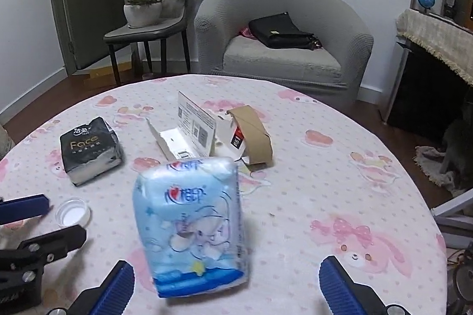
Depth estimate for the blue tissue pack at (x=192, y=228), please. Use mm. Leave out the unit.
134
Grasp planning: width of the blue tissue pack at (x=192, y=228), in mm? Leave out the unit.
57
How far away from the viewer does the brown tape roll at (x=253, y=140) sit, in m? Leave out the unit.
0.216
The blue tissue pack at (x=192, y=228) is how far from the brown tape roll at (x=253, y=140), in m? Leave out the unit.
0.110
